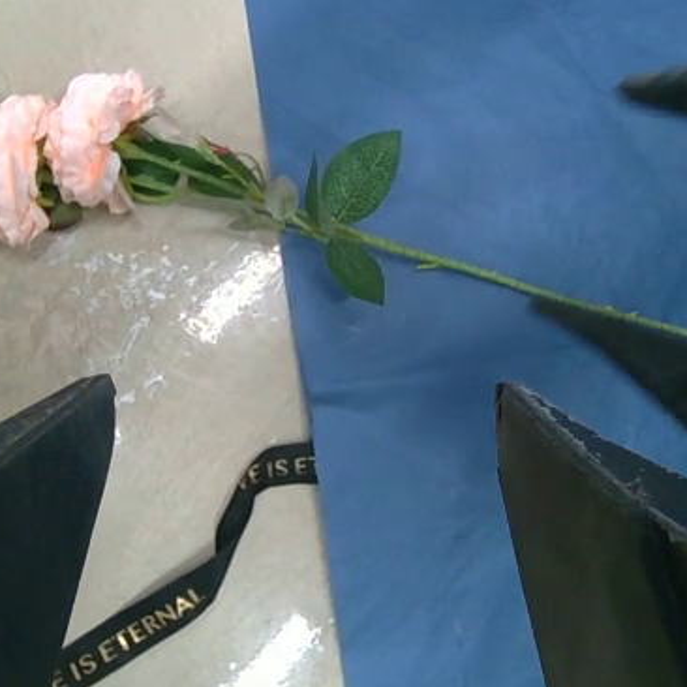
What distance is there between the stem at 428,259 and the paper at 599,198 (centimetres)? ~12.6 cm
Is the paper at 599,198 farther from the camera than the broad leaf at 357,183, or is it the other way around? The paper sits farther back.
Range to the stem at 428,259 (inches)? Estimated at 17.5 in.
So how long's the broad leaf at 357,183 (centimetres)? Around 4.9 cm, longest side.
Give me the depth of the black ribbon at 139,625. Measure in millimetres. 385 mm.
